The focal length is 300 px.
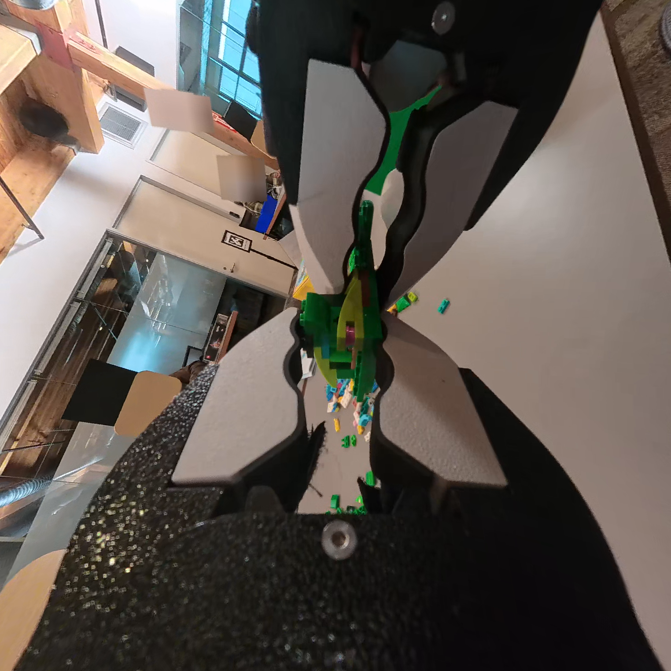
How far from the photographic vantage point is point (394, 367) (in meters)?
0.093

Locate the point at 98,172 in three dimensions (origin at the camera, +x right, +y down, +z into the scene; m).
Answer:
(-3.037, -2.106, 3.783)

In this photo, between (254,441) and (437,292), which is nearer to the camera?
(254,441)

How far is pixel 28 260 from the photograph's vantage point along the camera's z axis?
3.234m

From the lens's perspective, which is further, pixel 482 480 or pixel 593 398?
pixel 593 398

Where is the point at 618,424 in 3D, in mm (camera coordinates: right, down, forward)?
(168, 52, 174)

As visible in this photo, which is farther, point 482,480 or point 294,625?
point 482,480

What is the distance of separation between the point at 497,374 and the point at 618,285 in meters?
0.101

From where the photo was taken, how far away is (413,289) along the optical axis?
408 millimetres

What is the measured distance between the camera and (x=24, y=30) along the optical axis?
8.433 ft

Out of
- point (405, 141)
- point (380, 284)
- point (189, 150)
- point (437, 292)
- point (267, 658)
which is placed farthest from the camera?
point (189, 150)

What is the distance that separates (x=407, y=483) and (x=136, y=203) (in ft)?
16.530

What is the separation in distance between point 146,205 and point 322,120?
497.6 cm

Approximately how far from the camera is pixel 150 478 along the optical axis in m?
0.062

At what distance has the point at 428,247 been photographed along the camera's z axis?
0.119 meters

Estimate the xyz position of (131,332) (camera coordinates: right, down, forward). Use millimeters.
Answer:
(-2469, -40, 3583)

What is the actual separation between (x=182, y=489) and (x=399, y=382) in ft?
0.196

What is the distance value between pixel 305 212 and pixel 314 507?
0.476 m

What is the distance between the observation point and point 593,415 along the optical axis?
0.611ft

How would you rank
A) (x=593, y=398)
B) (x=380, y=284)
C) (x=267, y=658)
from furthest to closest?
1. (x=593, y=398)
2. (x=380, y=284)
3. (x=267, y=658)

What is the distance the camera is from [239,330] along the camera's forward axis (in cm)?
420.2

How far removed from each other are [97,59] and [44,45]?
44.6cm

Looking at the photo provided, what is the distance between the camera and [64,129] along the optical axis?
338.5 cm
